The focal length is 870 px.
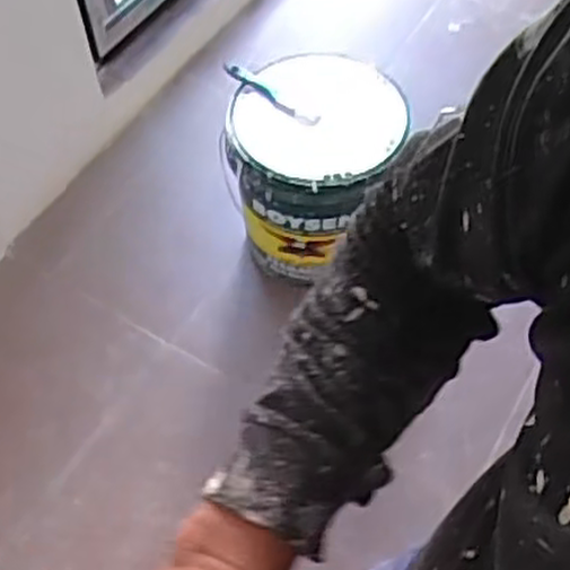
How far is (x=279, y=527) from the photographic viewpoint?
385 mm

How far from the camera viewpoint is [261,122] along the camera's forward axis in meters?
1.578

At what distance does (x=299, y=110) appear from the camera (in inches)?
62.34

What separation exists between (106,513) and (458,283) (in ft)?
4.164

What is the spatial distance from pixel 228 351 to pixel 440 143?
1371mm

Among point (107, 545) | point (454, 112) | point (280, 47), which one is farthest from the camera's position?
point (280, 47)

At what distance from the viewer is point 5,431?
1.710 meters

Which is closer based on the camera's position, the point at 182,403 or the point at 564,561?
the point at 564,561

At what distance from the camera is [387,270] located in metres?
0.421

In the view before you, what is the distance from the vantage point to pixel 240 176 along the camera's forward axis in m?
1.577

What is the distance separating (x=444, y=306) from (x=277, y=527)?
5.06 inches

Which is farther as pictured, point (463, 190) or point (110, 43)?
point (110, 43)

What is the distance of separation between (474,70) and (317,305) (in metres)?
2.279

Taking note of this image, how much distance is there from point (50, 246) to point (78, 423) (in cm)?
38.9

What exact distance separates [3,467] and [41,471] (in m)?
0.071

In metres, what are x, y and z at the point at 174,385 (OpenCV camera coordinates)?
(-0.214, 0.194, 1.697)

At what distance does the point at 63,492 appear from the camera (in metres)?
1.555

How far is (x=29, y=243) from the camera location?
1842 mm

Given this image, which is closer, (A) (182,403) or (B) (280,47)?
(A) (182,403)

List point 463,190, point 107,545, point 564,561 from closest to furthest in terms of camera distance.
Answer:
1. point 564,561
2. point 463,190
3. point 107,545

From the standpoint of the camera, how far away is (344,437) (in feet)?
1.312

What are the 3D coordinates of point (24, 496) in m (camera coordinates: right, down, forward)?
(-0.501, 0.405, 1.692)

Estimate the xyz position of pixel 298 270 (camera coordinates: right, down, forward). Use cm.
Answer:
(2.7, -3.0, 174.7)
